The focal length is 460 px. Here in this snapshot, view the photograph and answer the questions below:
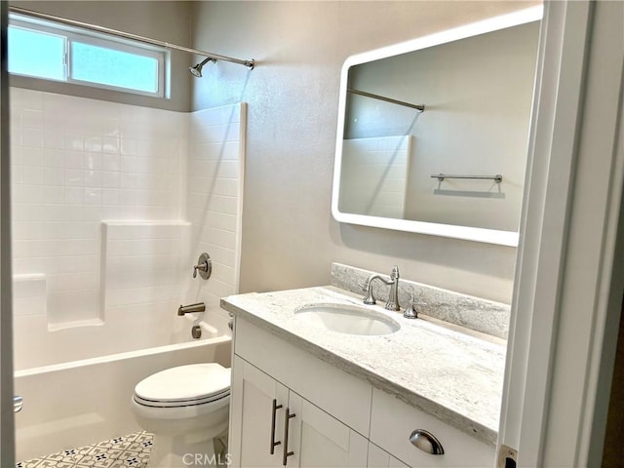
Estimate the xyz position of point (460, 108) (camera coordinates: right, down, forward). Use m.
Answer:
(0.48, -0.41, 1.48)

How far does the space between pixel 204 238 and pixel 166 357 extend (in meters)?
0.84

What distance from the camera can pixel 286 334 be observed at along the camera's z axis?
1.33m

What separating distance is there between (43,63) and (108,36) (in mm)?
416

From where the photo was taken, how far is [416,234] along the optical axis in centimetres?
162

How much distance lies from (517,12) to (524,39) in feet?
0.28

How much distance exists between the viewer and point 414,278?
5.35ft

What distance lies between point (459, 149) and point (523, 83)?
27 centimetres

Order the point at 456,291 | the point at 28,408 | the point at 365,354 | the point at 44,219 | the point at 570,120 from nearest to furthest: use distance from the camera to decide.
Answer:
the point at 570,120 < the point at 365,354 < the point at 456,291 < the point at 28,408 < the point at 44,219

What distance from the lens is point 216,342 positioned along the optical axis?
2.50m

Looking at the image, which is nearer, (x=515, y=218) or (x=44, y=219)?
(x=515, y=218)

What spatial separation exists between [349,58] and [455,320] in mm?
1110

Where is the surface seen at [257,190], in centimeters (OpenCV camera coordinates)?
(-29, -23, 245)

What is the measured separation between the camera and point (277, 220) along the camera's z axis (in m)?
2.30

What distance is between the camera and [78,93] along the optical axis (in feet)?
8.89

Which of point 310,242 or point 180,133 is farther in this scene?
point 180,133

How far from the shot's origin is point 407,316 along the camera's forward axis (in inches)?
61.0

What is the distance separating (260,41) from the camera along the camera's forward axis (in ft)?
7.86

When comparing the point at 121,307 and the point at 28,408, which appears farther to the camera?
the point at 121,307

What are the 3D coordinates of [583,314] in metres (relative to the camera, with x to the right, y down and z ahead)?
(0.31, 0.09, 0.52)

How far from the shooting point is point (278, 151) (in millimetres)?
2297

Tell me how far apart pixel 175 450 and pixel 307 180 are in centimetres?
132

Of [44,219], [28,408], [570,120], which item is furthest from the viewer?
[44,219]
